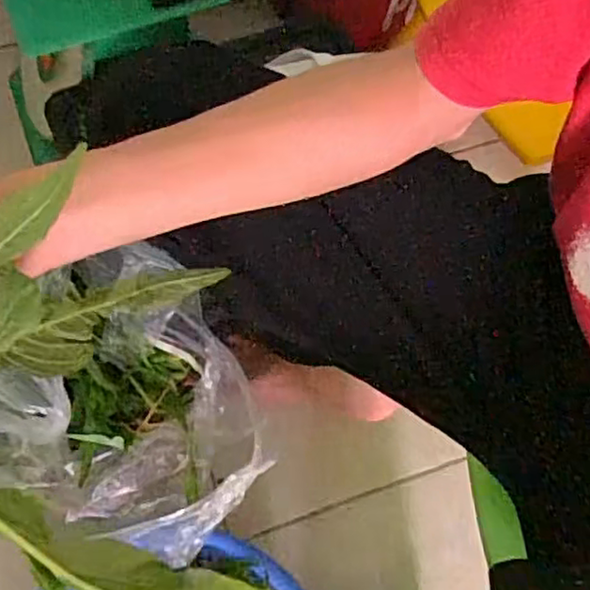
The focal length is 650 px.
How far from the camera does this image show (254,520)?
782 mm

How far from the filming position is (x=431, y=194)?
501 mm

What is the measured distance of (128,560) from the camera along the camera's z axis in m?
0.259

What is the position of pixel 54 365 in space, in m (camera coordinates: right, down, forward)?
(-0.124, 0.034, 0.332)

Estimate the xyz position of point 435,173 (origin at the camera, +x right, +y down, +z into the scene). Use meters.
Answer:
(0.106, -0.097, 0.495)

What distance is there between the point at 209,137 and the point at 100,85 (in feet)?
1.762

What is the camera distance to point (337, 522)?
2.640ft

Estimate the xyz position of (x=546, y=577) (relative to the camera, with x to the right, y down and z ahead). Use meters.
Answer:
(0.164, 0.182, 0.475)

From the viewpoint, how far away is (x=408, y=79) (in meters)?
0.347

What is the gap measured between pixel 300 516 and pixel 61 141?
0.550 m

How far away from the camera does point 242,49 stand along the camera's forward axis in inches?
31.44

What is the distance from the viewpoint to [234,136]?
12.69 inches

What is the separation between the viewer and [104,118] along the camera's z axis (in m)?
0.810

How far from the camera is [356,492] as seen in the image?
812 mm
